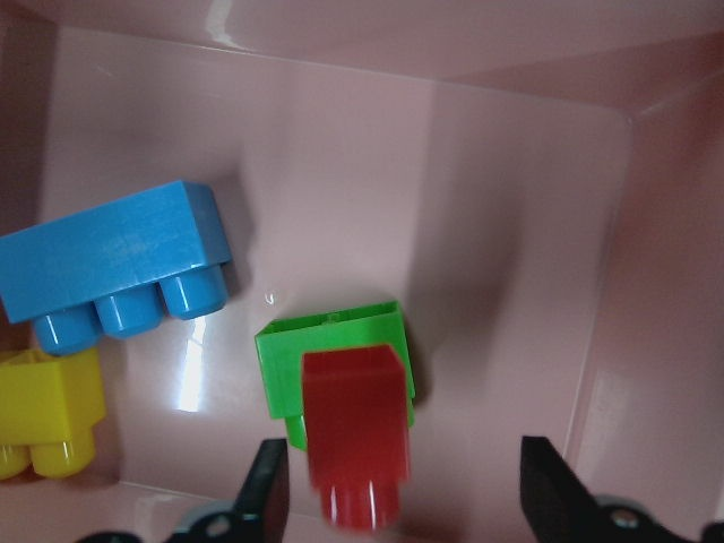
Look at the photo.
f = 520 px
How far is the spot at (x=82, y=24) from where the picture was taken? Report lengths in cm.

Looks like 24.1 centimetres.

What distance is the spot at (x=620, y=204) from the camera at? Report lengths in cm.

That's 24.0 centimetres.

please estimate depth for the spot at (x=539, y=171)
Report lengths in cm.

Somewhere near 24.1 centimetres.

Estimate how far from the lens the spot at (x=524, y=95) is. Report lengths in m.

Estimated at 0.238 metres.

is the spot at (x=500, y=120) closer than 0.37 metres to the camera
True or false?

true

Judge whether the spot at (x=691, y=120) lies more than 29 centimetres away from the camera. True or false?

false

